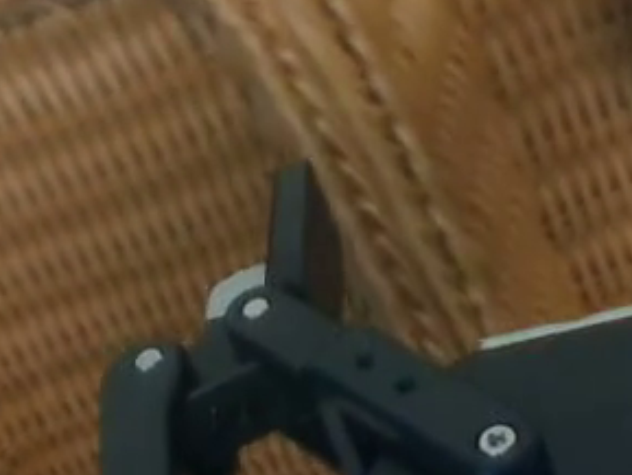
[request] please estimate depth for the surface at [379, 174]
Answer in centimetres. Tell me briefly.
[reply] The depth of the surface at [379, 174] is 30.9 cm.
[request] How far apart are the surface at [342, 112] and the surface at [392, 270] in real space, point to point in centimetres? Tell me briefly.
[reply] The straight-line distance between the surface at [342, 112] and the surface at [392, 270] is 4.7 cm.
[request] Depth estimate for the surface at [342, 112], please. Answer in centimetres. Tell me briefly.
[reply] The surface at [342, 112] is at a depth of 30.3 cm.
[request] distance camera the surface at [523, 44]
Answer in centimetres. Tell me briefly.
[reply] The range from the camera to the surface at [523, 44] is 34.7 cm.
[request] In the actual world, the surface at [523, 44] is how far from the surface at [57, 469] in centimetres? Tell me briefly.
[reply] The distance from the surface at [523, 44] to the surface at [57, 469] is 21.2 cm.
[request] The surface at [57, 469] — depth in centimetres? Tell me briefly.
[reply] The distance from the camera to the surface at [57, 469] is 44.3 cm.
